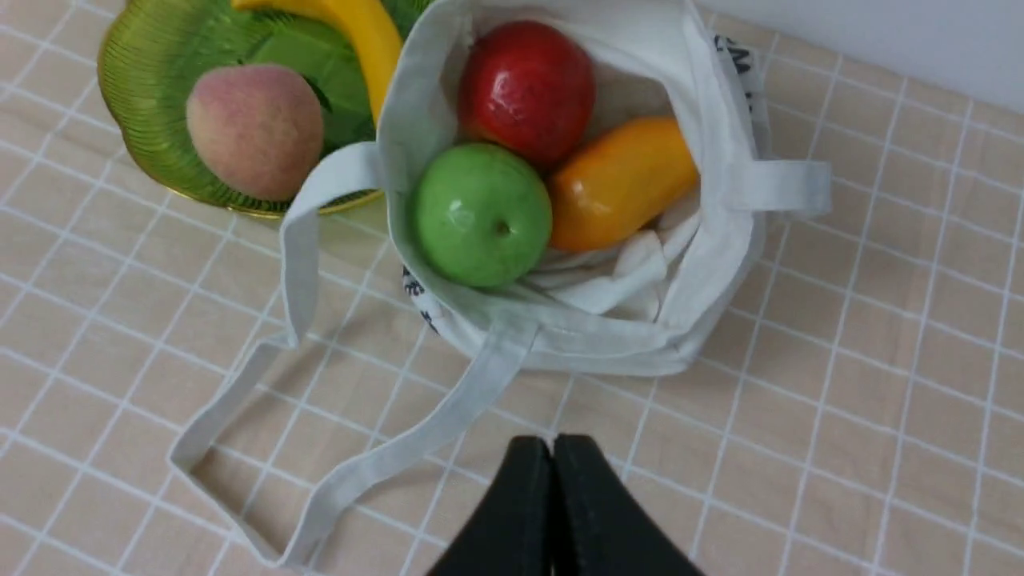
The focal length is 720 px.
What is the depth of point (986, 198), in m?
0.51
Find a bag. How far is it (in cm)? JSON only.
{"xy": [613, 310], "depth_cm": 43.9}
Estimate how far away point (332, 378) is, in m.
0.44
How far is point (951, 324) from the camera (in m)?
0.47
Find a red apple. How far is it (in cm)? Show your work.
Pixel: (528, 90)
Edge pixels: (467, 62), (590, 118)
Size in the image = √((590 − 467)² + (118 − 62)²) = 135 px
True size ≈ 7.5 cm
Depth = focal length × true size ÷ size in the image = 720 × 7.5 ÷ 135 = 40.0 cm
